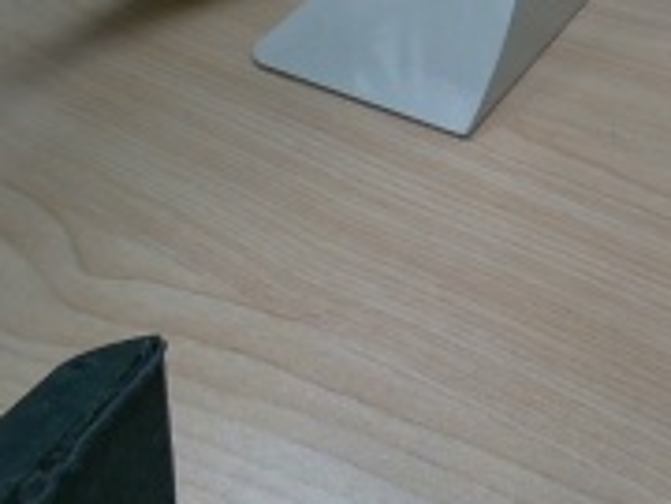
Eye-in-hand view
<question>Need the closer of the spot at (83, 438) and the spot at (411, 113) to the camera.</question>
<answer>the spot at (83, 438)</answer>
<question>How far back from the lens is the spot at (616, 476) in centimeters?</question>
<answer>16.3 centimetres</answer>
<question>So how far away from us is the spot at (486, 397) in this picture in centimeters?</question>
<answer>18.0 centimetres</answer>
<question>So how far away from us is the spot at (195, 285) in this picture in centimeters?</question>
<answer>21.3 centimetres</answer>
